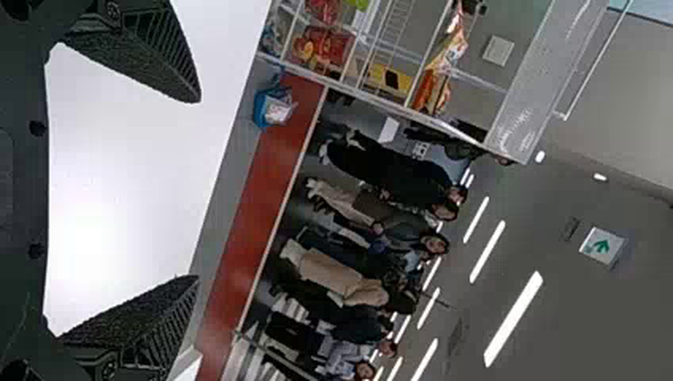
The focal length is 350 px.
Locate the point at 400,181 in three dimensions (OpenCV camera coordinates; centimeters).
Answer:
(61.0, -7.0, 328.2)

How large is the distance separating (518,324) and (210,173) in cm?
420.2

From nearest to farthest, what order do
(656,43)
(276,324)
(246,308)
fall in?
(656,43) → (246,308) → (276,324)

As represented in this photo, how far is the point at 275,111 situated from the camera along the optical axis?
2134mm

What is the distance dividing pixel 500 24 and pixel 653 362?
2.141m

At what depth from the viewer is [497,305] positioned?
462.4 cm

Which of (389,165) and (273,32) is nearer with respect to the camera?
(273,32)

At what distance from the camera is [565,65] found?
53.97 inches

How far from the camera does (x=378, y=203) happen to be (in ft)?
11.752

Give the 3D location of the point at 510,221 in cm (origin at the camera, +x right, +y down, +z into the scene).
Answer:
(288.2, 53.8, 568.2)

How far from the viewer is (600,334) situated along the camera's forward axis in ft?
8.198

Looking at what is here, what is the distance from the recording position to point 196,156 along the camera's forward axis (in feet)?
1.558

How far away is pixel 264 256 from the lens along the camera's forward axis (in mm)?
3561

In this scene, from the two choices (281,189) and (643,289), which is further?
(281,189)

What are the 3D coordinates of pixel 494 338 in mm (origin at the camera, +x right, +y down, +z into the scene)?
(1939, 1845, 4195)

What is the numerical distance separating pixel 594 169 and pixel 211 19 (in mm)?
2481

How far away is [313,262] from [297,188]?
905 millimetres

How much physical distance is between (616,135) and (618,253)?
1.386 m

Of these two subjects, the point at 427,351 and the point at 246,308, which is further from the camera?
the point at 427,351

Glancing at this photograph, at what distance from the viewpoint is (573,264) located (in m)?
3.272

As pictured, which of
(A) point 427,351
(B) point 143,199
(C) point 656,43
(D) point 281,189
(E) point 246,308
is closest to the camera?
(B) point 143,199

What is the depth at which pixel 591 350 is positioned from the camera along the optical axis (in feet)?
8.279

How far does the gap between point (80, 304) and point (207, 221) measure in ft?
6.174
